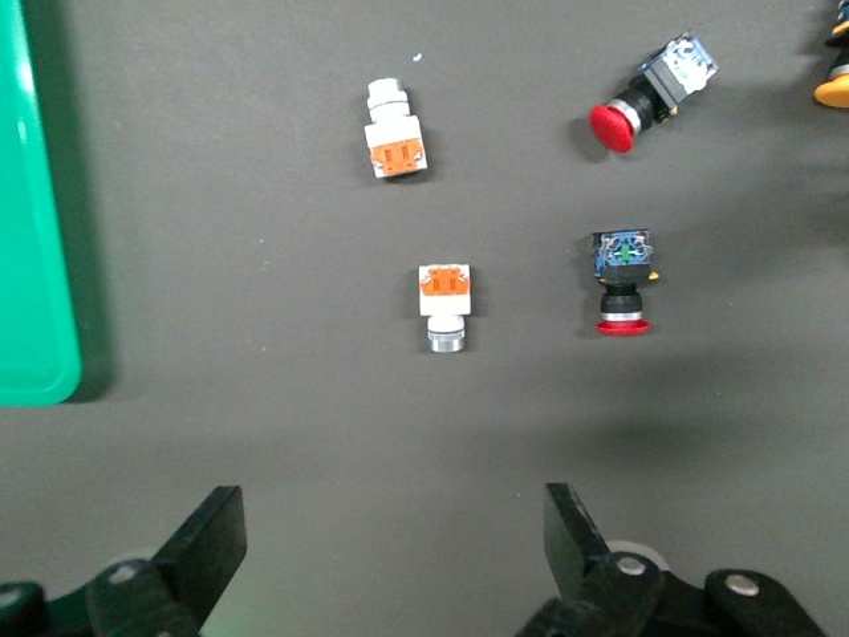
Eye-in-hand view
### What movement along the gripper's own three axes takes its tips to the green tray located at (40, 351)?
Head 306 millimetres left, 18 millimetres up and 253 millimetres forward.

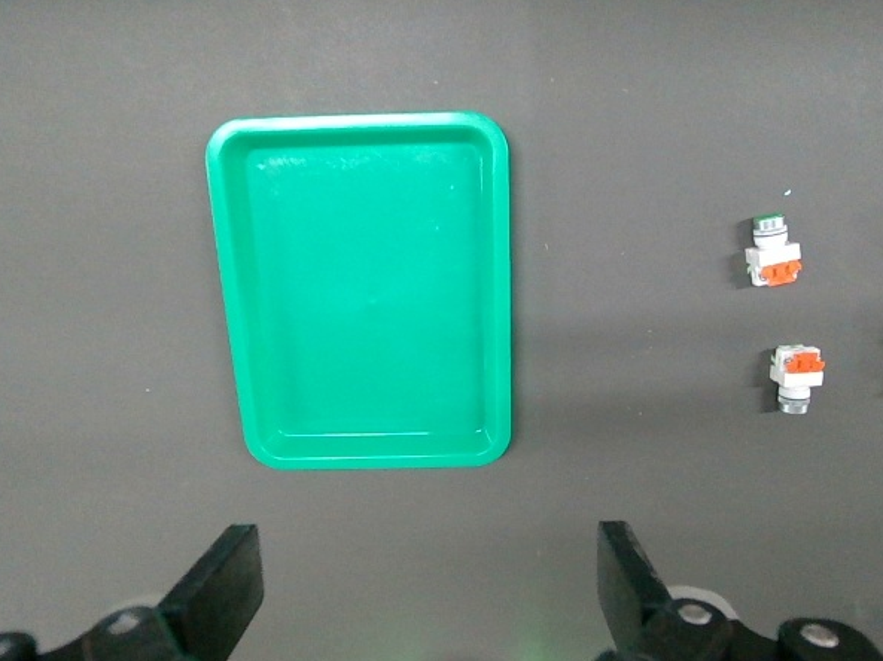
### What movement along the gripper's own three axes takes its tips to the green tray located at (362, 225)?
Head 88 millimetres left, 138 millimetres up and 387 millimetres forward.

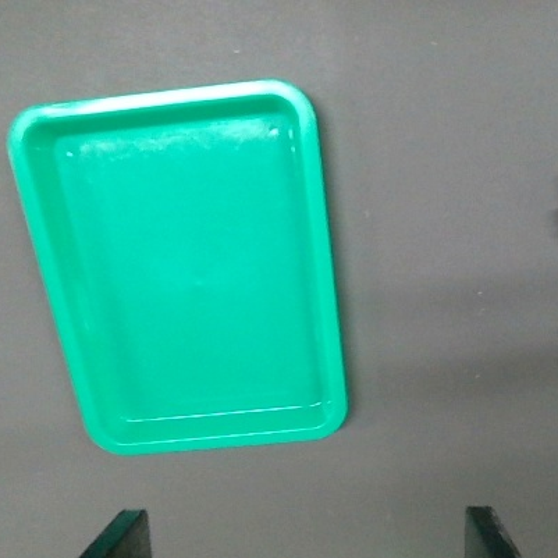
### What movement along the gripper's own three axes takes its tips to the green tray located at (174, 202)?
Head 145 millimetres left, 159 millimetres up and 343 millimetres forward.

